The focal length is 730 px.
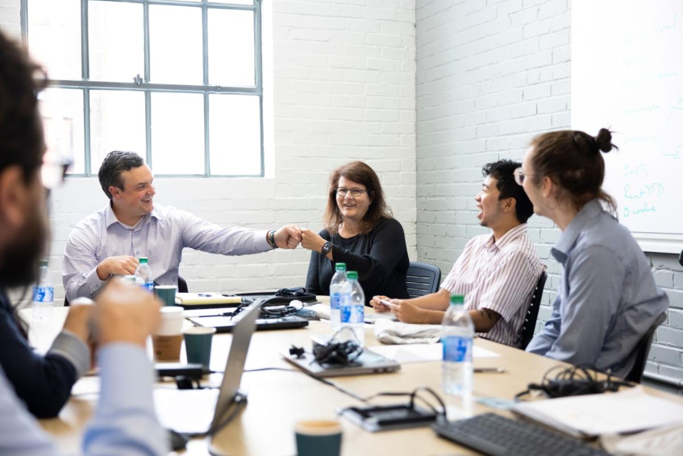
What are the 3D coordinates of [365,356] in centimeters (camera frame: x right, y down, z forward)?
(6, 33, 191)

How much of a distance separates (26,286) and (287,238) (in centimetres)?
269

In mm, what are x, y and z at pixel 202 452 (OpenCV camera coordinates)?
(-241, 389, 1264)

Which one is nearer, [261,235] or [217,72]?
[261,235]

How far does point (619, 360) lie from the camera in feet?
6.52

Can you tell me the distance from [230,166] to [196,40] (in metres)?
0.87

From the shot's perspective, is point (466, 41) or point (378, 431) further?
point (466, 41)

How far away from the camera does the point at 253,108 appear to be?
5055 millimetres

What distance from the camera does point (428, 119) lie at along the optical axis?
519 centimetres

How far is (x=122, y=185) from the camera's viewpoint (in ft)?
11.6

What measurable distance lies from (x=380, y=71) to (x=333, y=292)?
301cm

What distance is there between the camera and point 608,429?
4.09 feet

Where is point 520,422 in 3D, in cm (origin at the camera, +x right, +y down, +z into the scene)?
(32, 34, 129)

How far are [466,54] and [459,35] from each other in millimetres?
156

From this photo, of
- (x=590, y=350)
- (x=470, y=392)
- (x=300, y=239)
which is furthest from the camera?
(x=300, y=239)

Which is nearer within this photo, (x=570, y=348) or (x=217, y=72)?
(x=570, y=348)

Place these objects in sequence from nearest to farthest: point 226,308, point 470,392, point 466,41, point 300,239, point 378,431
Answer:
point 378,431 → point 470,392 → point 226,308 → point 300,239 → point 466,41

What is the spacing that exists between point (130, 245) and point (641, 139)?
247cm

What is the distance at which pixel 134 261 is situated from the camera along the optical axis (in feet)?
10.4

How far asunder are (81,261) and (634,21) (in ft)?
9.21

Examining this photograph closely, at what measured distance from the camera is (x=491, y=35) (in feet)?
14.8

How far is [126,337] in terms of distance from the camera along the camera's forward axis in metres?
0.91

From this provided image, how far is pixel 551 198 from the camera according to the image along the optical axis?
88.3 inches
